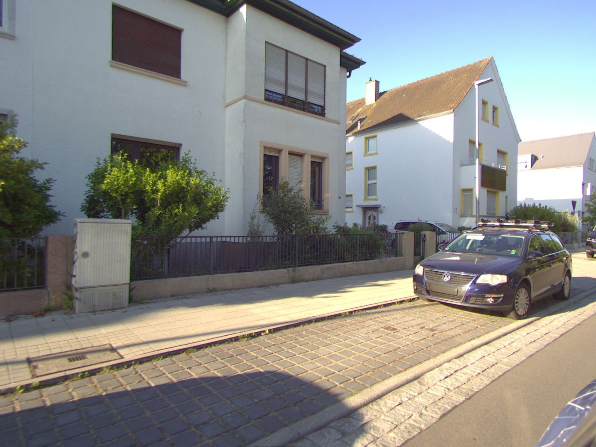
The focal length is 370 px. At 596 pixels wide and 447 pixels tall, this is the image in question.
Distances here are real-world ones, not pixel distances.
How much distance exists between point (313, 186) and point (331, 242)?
11.9 ft

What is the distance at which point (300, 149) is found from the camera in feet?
37.6

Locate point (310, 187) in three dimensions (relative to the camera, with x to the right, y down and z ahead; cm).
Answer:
(38, -110, 1174)

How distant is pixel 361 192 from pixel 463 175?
6.51 m

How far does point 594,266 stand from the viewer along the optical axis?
13865 millimetres

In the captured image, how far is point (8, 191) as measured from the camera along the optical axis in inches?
203

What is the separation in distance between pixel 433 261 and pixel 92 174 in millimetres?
6288

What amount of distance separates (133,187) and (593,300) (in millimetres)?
9314

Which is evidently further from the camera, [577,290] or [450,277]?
[577,290]

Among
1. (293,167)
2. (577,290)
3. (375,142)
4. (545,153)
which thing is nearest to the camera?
(577,290)

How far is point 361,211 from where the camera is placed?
25.3m

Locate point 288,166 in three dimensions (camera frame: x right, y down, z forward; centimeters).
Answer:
(-30, -165, 1108)

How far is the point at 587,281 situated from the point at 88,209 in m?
12.3

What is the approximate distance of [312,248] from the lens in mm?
9326

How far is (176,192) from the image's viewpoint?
23.6 feet

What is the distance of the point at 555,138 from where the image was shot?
44.9 m

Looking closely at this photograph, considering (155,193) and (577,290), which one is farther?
(577,290)

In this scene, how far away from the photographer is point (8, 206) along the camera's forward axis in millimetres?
5181

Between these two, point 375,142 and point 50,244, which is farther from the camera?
point 375,142

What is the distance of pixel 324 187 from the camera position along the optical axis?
40.4ft

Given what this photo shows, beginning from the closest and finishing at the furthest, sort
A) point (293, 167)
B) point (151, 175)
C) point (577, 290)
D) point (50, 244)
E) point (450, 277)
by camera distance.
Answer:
1. point (50, 244)
2. point (450, 277)
3. point (151, 175)
4. point (577, 290)
5. point (293, 167)

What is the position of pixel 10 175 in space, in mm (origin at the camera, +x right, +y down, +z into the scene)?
(-4210, -680, 5245)

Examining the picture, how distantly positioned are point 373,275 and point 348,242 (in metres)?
1.11
